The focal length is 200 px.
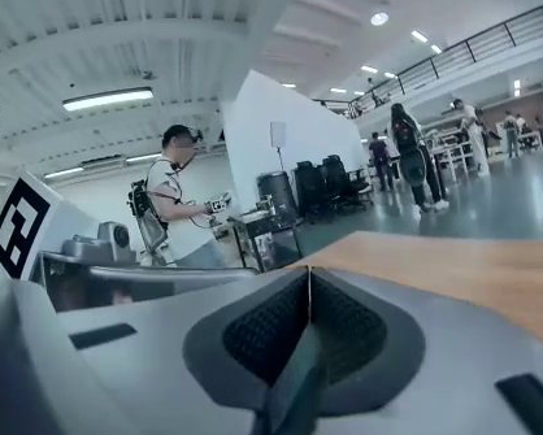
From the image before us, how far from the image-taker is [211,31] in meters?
1.400

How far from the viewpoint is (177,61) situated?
6.480 ft

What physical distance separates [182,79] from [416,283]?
3.450 m

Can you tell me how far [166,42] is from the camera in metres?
1.583

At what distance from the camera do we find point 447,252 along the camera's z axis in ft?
1.836

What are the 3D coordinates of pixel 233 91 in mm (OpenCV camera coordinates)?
(-680, -1940, 2708)

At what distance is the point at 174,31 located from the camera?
1.294 metres

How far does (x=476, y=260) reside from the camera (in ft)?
1.437

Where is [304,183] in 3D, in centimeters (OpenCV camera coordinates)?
(64.1, -65.4, 375.4)

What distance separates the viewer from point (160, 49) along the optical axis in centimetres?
167.6

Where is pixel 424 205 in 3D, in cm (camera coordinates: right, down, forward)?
(209.1, -7.7, 221.7)

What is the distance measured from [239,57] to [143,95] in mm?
1309

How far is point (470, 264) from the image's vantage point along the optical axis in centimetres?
43.9

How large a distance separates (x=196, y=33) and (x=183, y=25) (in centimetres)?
15.6

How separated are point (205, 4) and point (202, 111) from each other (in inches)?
88.61

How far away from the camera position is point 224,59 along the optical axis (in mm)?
2119
